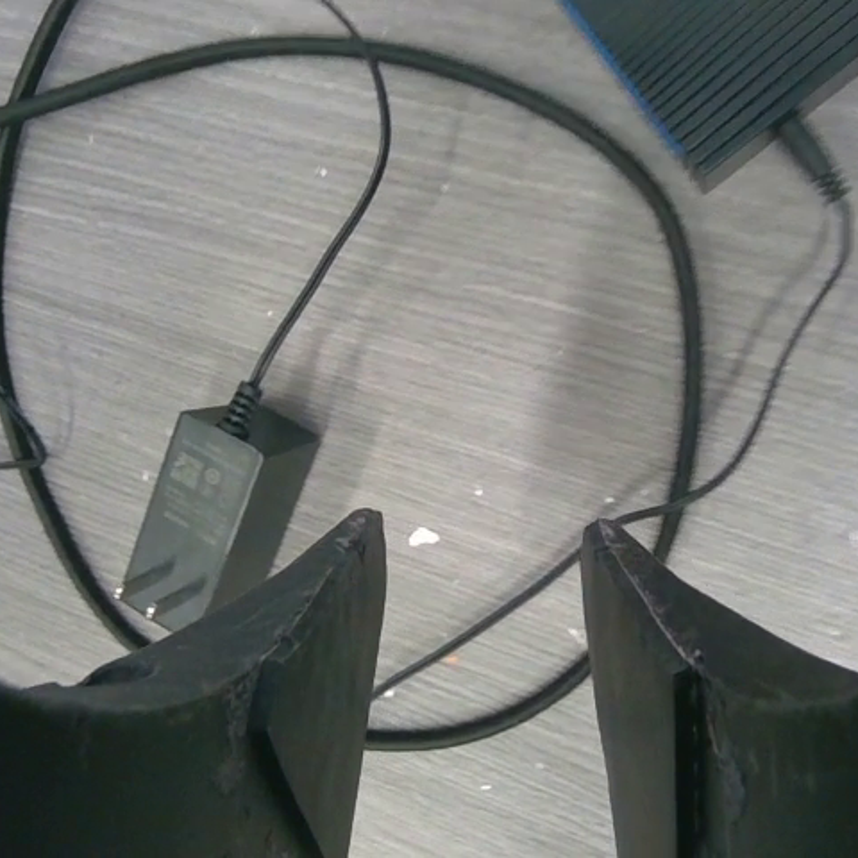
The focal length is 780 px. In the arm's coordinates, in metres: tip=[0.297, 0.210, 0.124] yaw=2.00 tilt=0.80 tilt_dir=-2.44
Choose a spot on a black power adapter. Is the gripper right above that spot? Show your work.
Black power adapter: pixel (235, 469)
Spot straight below the gripper: (576, 457)
Offset right in the image: about -0.100 m
Offset up in the image: about -0.002 m
Image right, in the arm's axes = (cos(yaw), sin(yaw)) = (cos(2.00), sin(2.00)) = (-0.416, 0.909)
Image up, in the arm's axes = (-sin(yaw), cos(yaw)) = (-0.909, -0.416)
Move = offset right * image right + offset up * image up = -0.100 * (-0.416, 0.909) + (-0.002) * (-0.909, -0.416) = (0.043, -0.090) m
New position = tip + move = (0.297, 0.210) + (0.043, -0.090) = (0.340, 0.120) m
Length of the move = sqrt(0.043^2 + (-0.090)^2) = 0.100 m
Lined up (within 0.02 m)? 0.100 >= 0.02, so no
